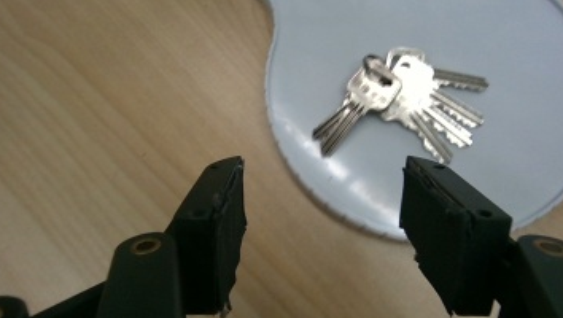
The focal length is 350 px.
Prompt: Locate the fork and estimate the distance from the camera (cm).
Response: not found

Prompt: Where in the image can you see the grey tray?
Response: (514, 45)

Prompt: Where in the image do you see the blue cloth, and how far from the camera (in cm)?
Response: not in frame

Prompt: Quick one: depth of the spot at pixel (124, 159)? Answer in cm.
Response: 19.8

Prompt: Checking: how far is the spot at pixel (358, 54) from the spot at pixel (357, 11)? Answer in cm.
Response: 2.8

Prompt: Estimate, in the real 3D scene, the distance from the spot at pixel (409, 245) to the keys at (398, 105). Answer in cm.
Response: 7.0

